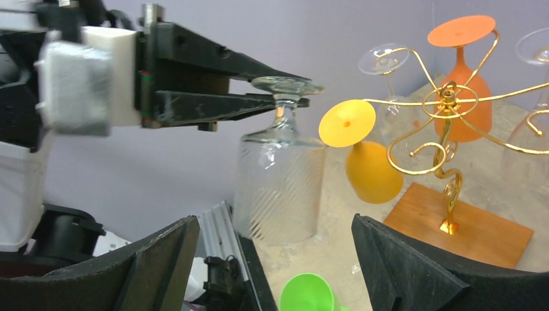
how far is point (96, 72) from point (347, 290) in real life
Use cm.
around 55.5 centimeters
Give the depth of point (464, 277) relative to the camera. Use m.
around 0.060 meters
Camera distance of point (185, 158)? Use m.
around 0.706 meters
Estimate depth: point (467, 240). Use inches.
around 19.5 inches
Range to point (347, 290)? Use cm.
around 54.7 centimeters
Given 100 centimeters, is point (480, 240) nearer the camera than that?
yep
